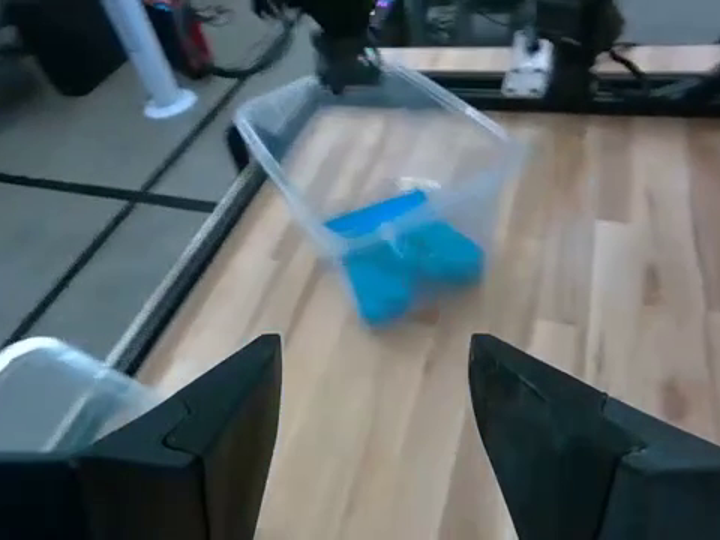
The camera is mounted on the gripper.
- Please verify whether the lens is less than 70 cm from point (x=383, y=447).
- Yes.
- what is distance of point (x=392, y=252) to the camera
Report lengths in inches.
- It's about 18.9 in away.
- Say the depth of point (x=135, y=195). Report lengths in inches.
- Point (x=135, y=195) sits about 86.8 in away.
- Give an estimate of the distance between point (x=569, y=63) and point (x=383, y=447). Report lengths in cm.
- Around 53.0 cm, point to point.
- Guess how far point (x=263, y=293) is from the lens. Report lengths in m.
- About 0.529 m.
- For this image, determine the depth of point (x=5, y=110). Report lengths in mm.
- About 3106 mm from the camera.
